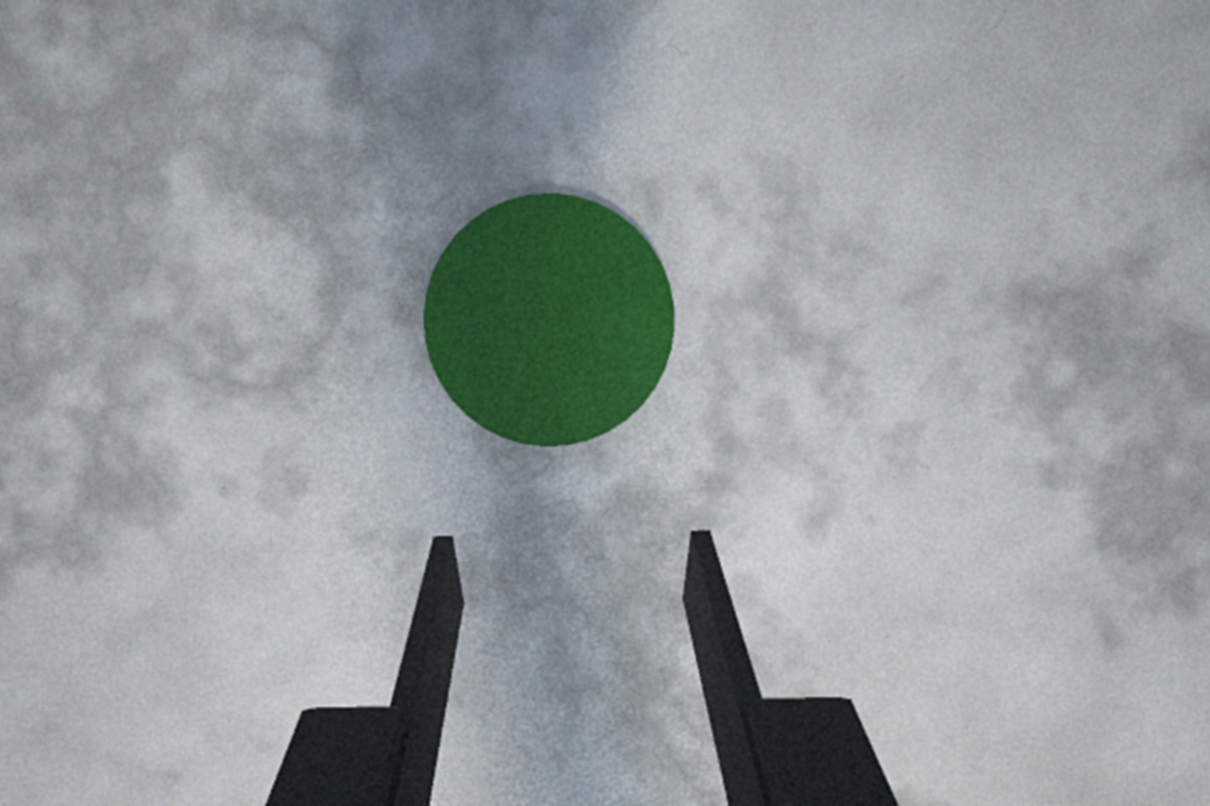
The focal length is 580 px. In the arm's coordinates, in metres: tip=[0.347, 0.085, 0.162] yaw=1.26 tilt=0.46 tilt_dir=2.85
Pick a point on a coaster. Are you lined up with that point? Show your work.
Coaster: at (548, 319)
Going straight down, the gripper lands at: (571, 462)
Gap right in the picture ≈ -0.008 m
Gap up in the picture ≈ 0.057 m
Picture right, in the arm's axes = (cos(yaw), sin(yaw)) = (cos(1.26), sin(1.26)) = (0.306, 0.952)
Picture up, in the arm's axes = (-sin(yaw), cos(yaw)) = (-0.952, 0.306)
Move = gap right · picture right + gap up · picture up = -0.008 · (0.306, 0.952) + 0.057 · (-0.952, 0.306) = (-0.057, 0.010) m
Goal = tip + move = (0.347, 0.085) + (-0.057, 0.010) = (0.290, 0.095) m
Distance to move = √((-0.057)² + 0.010²) = 0.058 m
Lined up (within 0.02 m)? 0.058 ≥ 0.02, so no
